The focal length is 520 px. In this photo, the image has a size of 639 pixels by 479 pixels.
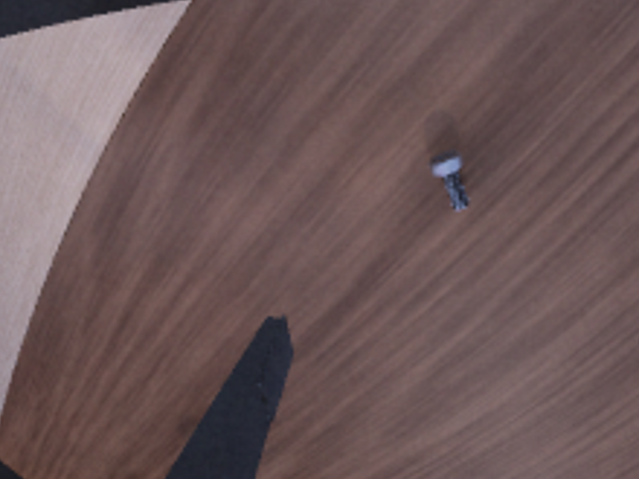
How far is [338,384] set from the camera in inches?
12.31

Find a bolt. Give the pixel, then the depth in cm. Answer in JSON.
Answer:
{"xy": [448, 169], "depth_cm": 21.4}

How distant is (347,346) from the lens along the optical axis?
0.29 meters

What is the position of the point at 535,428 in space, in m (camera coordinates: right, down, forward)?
(0.133, 0.129, 0.304)

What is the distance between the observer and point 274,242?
0.27m

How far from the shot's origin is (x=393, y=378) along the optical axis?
11.86 inches

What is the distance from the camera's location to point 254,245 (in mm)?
274

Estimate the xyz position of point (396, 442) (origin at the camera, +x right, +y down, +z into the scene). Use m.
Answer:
(0.046, 0.139, 0.332)

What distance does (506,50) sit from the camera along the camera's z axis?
7.74 inches

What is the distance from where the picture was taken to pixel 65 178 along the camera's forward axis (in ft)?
4.52

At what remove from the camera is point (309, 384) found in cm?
31.8
